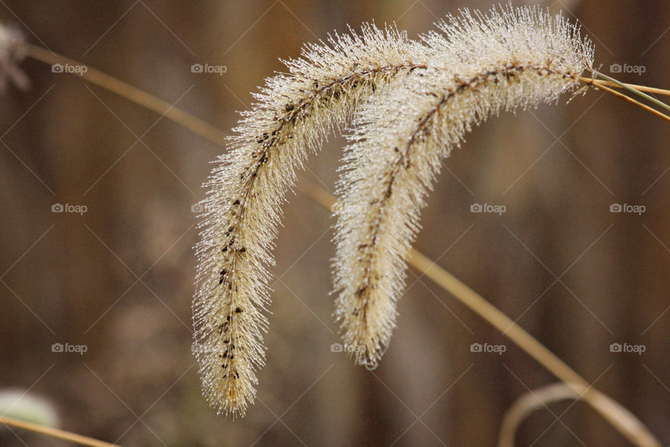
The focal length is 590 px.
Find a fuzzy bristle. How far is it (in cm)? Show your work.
Pixel: (423, 143)
Edge pixels: (336, 316), (526, 9)
Size in pixels = √((526 − 336)² + (316 − 9)²) = 361 px
Physical size ≈ 7.0 cm
Depth = focal length × physical size ÷ size in pixels = 590 × 7.0 ÷ 361 = 11.4 cm
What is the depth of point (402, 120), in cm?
11.2
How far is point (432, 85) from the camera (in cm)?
11.3
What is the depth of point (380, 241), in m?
0.106
